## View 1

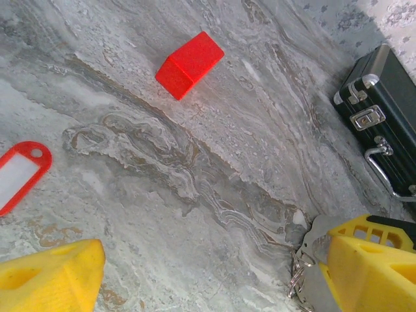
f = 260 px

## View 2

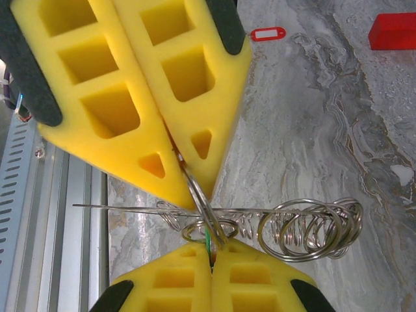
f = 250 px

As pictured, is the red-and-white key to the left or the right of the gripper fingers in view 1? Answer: left
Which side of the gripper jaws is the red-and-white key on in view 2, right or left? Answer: right
